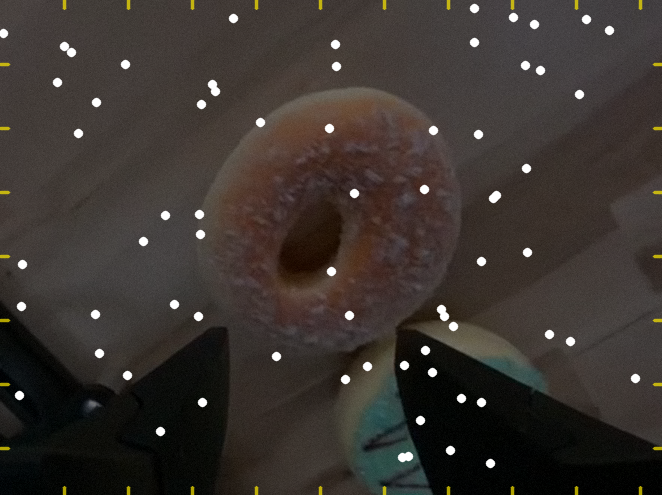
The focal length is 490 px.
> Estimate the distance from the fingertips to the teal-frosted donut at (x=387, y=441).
About 10.5 cm
